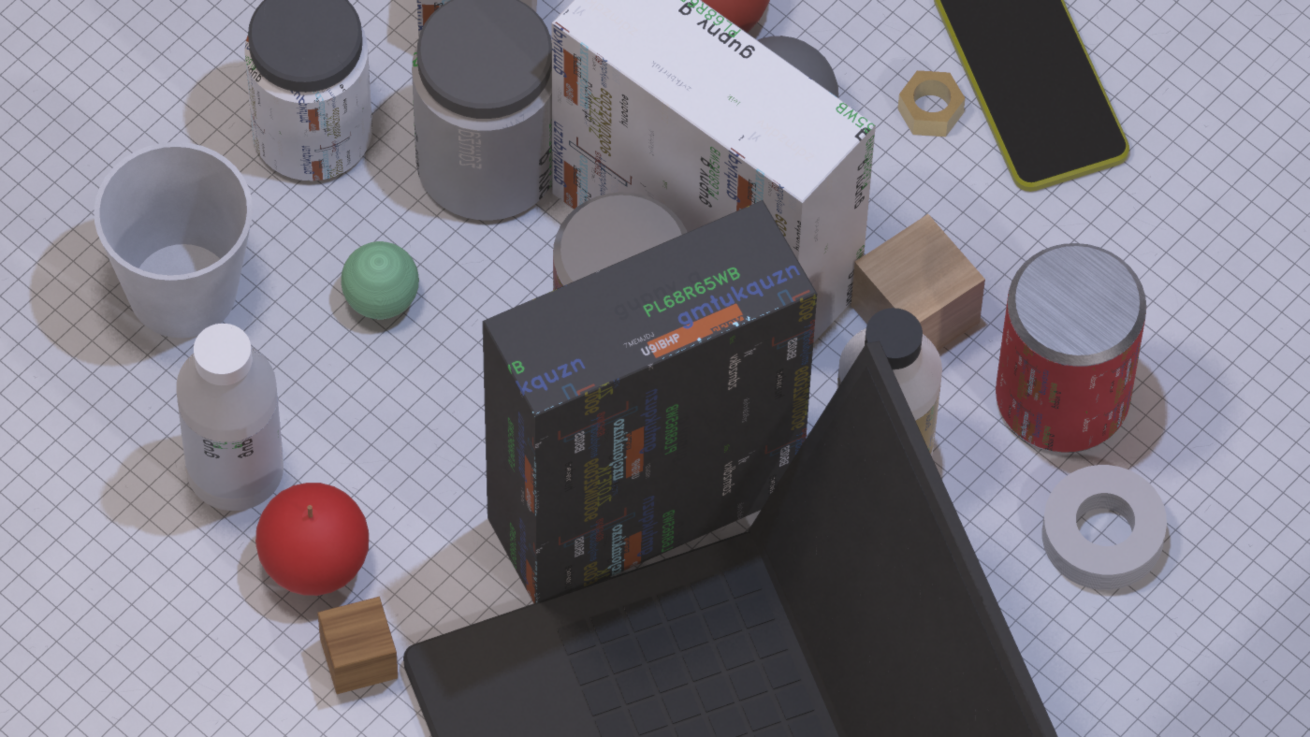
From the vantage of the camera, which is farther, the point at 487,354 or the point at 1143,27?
the point at 1143,27

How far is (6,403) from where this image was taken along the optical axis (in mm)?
3325

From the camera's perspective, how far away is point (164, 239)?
3361 millimetres

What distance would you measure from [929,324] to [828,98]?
0.167 meters

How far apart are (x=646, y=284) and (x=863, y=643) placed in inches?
9.16

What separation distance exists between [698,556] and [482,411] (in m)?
0.150

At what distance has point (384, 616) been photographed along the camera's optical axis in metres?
3.231

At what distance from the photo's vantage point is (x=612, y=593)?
3263mm

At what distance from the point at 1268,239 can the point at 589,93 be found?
40.2 cm

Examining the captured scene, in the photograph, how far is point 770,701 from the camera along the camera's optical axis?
127.31 inches

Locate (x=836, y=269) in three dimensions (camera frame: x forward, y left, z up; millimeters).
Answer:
(3299, -98, 53)

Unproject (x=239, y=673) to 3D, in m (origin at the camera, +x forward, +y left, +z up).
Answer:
(3.252, 0.222, -0.163)

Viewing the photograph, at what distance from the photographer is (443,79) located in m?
3.279

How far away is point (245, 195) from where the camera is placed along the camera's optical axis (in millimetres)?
3284

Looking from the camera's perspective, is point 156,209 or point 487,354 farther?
point 156,209

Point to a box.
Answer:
(709, 131)

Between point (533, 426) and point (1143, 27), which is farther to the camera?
point (1143, 27)

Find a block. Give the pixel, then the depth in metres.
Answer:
[921, 281], 3.310 metres

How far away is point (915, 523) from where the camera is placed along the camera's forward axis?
311.9 centimetres
